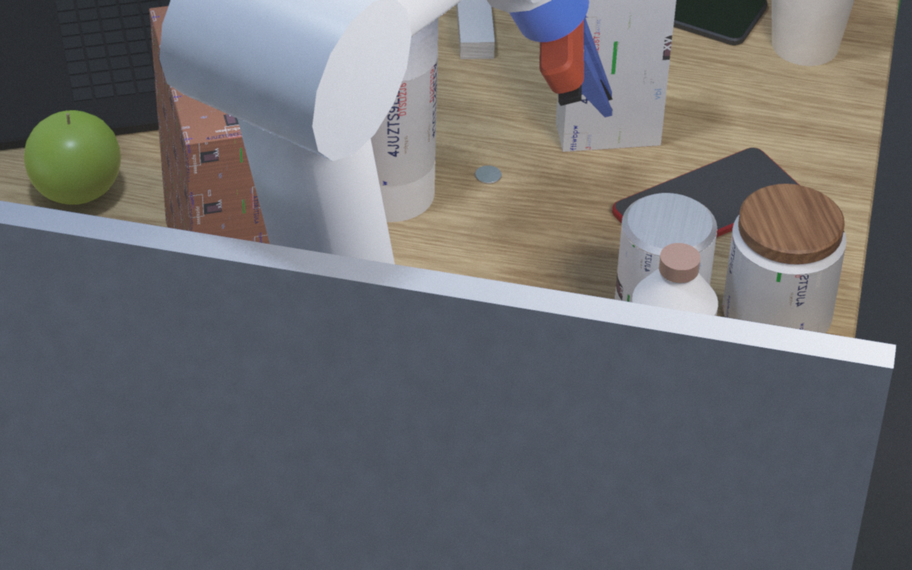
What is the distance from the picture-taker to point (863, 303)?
3.284 meters

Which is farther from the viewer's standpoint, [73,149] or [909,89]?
[909,89]

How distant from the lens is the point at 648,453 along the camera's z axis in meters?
1.533

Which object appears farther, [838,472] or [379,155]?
[379,155]

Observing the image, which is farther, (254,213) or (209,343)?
(254,213)

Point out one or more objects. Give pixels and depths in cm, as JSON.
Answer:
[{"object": "coin", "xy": [488, 174], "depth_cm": 209.0}]

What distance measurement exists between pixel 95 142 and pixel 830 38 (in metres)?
0.670

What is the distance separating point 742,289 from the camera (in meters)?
1.919

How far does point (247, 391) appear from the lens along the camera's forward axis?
5.157 feet

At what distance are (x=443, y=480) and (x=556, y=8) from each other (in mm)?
423

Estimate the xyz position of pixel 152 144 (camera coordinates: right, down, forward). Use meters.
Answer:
(-0.263, -0.122, 2.112)

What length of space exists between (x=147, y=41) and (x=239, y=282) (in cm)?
74.0

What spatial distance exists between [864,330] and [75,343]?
184.8cm

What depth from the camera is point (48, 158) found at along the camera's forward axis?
2.003m

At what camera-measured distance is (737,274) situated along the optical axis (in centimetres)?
191.7

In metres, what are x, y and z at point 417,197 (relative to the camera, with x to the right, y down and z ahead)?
(-0.032, -0.073, 2.039)

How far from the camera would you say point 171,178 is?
6.318 feet

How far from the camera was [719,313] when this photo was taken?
6.479ft
